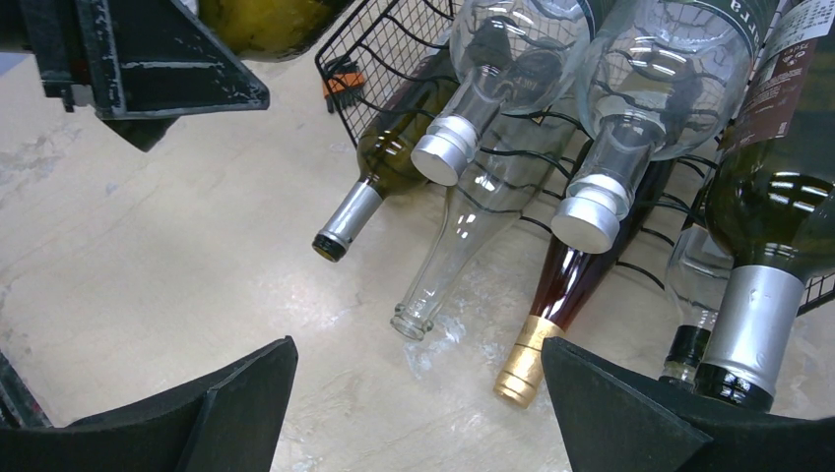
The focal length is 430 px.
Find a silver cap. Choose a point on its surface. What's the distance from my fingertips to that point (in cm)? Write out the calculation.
Where the fingertips would meet: pixel (418, 346), depth ≈ 14.6 cm
Silver cap: pixel (584, 223), depth ≈ 21.3 cm
Ahead = object depth - fingertip depth = 21.3 - 14.6 = 6.7 cm
Right of the fingertips ≈ 8.2 cm
Down from the fingertips ≈ -4.5 cm
Straight-line distance = √(ahead² + right² + down²) = √(6.7² + 8.2² + (-4.5)²) = 11.5 cm
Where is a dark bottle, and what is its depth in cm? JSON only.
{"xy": [268, 29], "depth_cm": 23.4}
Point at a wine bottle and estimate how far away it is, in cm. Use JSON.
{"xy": [769, 206], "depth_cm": 21.0}
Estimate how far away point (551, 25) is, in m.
0.26
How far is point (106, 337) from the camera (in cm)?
41.2
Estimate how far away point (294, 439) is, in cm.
34.6
